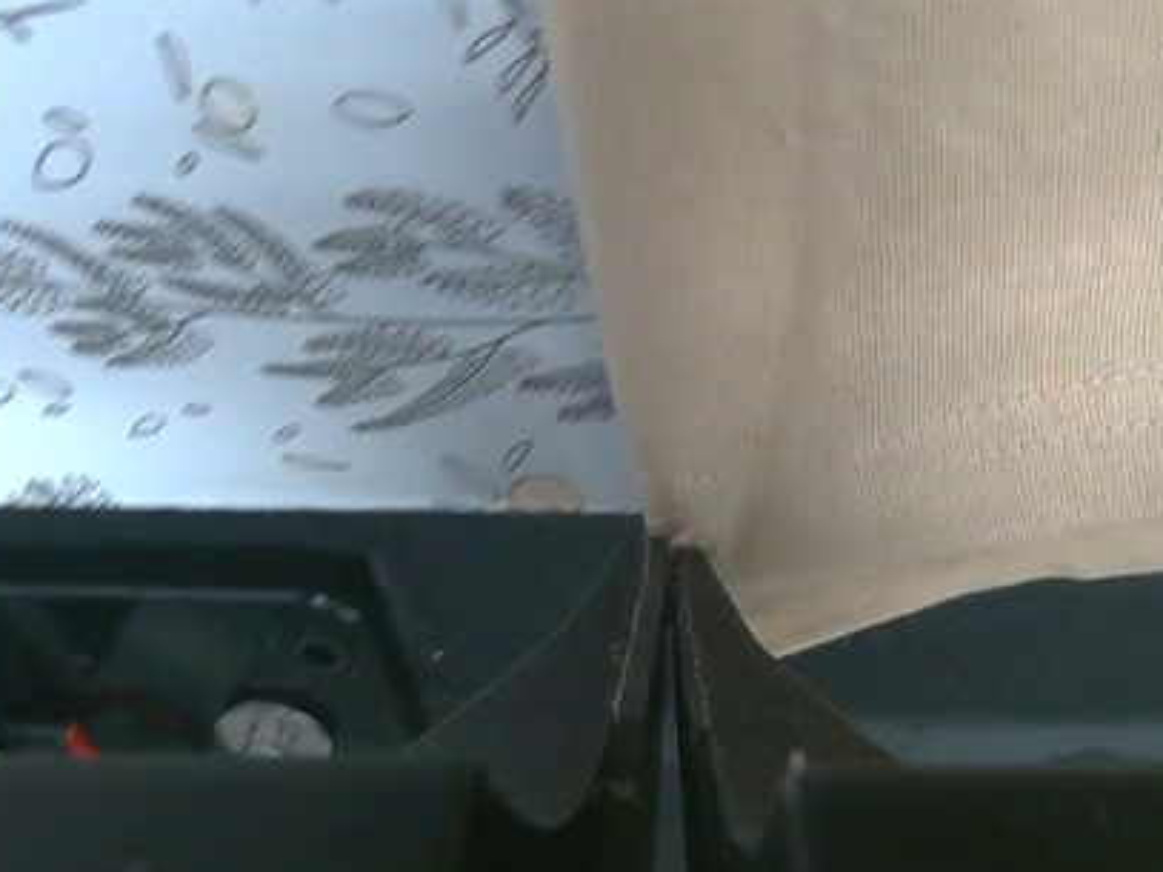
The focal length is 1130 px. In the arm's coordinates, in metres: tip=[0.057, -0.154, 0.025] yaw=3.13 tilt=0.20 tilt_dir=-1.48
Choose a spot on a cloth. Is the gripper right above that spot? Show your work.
Cloth: pixel (767, 470)
Where the gripper would land: (663, 524)
Gap right in the image ~ 0.014 m
Gap up in the image ~ 0.009 m
Image right, in the arm's axes = (cos(yaw), sin(yaw)) = (cos(3.13), sin(3.13)) = (-1.000, 0.012)
Image up, in the arm's axes = (-sin(yaw), cos(yaw)) = (-0.012, -1.000)
Move = gap right * image right + gap up * image up = 0.014 * (-1.000, 0.012) + 0.009 * (-0.012, -1.000) = (-0.014, -0.009) m
New position = tip + move = (0.057, -0.154) + (-0.014, -0.009) = (0.043, -0.163) m
Length of the move = sqrt((-0.014)**2 + (-0.009)**2) = 0.017 m
Lined up (within 0.02 m)? 0.017 < 0.02, so yes
